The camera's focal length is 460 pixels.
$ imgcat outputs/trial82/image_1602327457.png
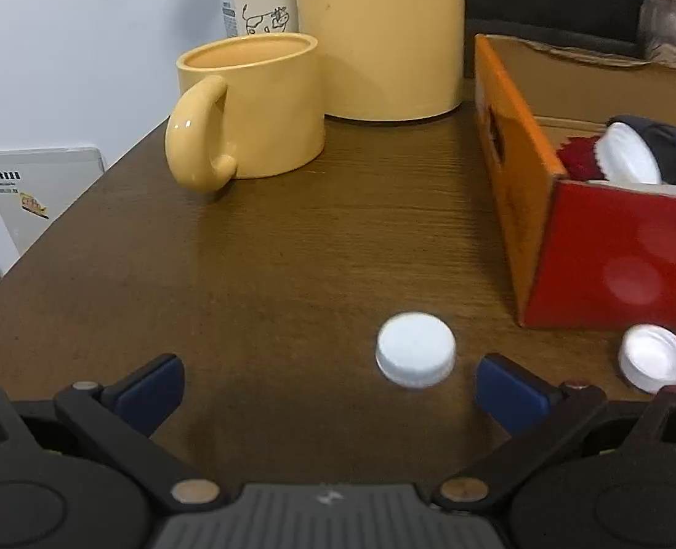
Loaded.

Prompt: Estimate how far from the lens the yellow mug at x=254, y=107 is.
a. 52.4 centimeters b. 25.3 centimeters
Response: b

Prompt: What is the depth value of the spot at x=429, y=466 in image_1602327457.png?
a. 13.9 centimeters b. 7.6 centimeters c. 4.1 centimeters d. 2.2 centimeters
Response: a

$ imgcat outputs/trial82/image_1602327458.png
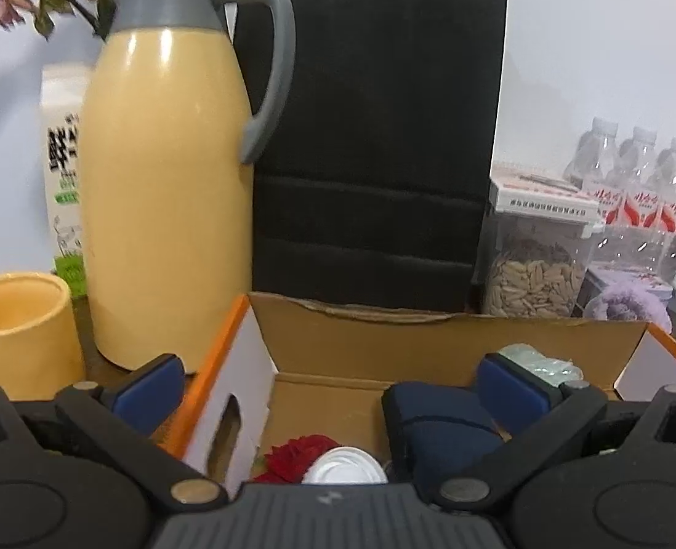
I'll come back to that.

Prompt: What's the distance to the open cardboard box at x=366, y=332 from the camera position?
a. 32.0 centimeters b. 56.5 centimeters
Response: a

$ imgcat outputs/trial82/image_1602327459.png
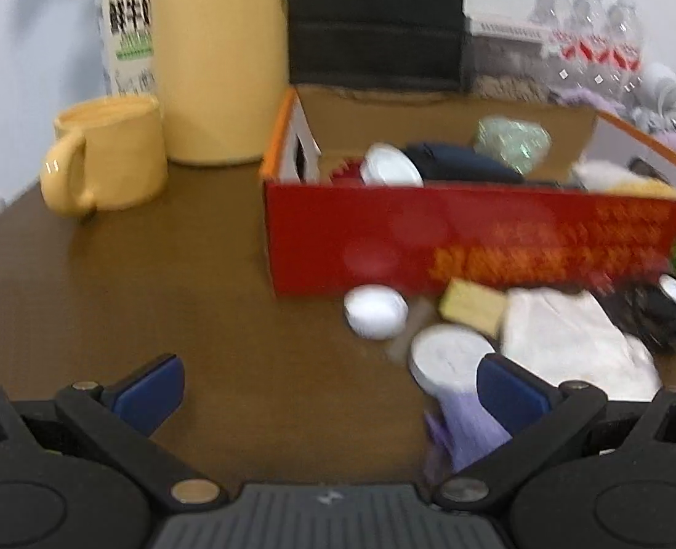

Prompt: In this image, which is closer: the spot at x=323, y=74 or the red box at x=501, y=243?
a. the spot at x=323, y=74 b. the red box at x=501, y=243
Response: b

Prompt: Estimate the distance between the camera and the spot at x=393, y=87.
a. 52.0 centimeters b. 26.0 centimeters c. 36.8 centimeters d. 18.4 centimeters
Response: a

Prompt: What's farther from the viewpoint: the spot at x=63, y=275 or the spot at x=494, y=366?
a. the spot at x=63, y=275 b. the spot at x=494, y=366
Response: a

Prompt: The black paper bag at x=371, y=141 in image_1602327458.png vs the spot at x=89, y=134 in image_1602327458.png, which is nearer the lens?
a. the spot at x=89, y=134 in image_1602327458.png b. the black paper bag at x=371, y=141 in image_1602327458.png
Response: a

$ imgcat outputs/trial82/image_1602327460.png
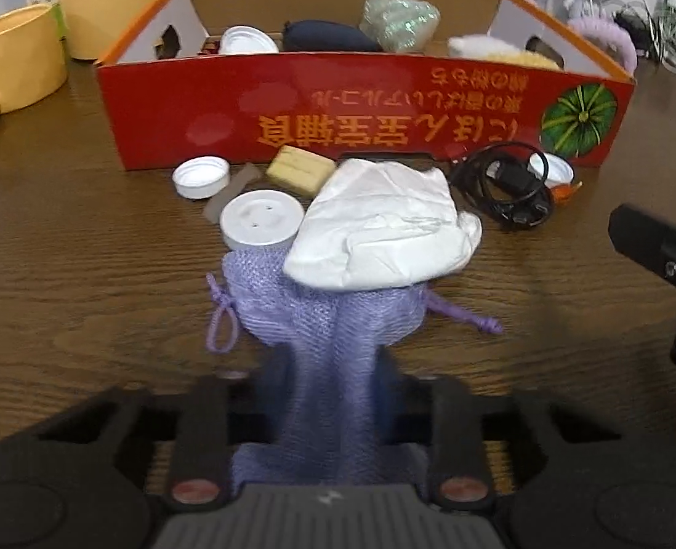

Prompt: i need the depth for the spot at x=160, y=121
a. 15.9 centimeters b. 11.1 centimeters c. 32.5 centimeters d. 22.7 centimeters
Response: d

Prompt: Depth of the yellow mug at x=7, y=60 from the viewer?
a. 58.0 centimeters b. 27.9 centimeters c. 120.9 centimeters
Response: b

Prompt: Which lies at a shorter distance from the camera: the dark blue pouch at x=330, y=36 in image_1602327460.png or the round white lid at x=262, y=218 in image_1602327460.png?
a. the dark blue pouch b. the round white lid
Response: b

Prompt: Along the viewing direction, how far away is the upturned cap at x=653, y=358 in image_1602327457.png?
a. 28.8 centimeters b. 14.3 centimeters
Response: b

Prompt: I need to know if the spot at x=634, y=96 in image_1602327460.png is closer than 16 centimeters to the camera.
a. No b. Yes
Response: a

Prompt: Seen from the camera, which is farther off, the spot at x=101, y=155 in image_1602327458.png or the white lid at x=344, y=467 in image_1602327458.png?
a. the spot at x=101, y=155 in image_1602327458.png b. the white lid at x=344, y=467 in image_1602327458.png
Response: a

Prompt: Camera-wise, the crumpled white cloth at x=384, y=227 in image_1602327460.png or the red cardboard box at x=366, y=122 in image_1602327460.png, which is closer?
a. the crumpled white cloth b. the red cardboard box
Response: a

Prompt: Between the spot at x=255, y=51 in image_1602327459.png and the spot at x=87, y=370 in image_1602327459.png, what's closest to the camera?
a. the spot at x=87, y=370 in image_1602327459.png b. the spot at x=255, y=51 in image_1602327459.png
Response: a

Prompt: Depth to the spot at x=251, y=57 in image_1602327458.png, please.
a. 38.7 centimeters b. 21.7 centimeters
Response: a

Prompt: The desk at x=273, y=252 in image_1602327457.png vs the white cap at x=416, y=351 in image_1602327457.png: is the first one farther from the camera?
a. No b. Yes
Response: b

